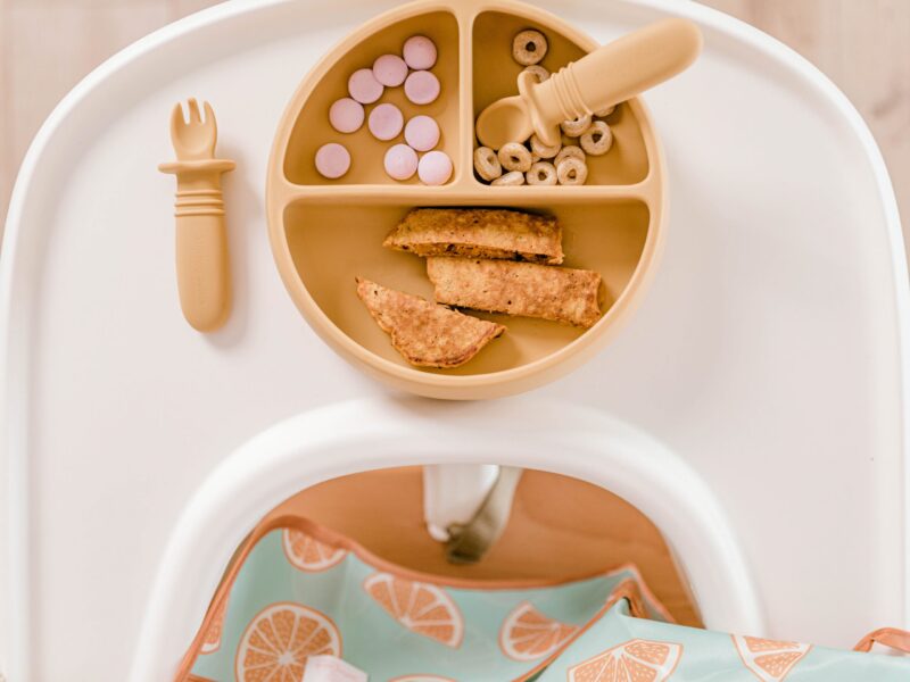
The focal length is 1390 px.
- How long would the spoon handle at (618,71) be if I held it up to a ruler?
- 7.9 centimetres
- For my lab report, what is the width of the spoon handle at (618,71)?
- 2.5 centimetres
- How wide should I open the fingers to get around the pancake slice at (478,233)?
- 2.3 centimetres
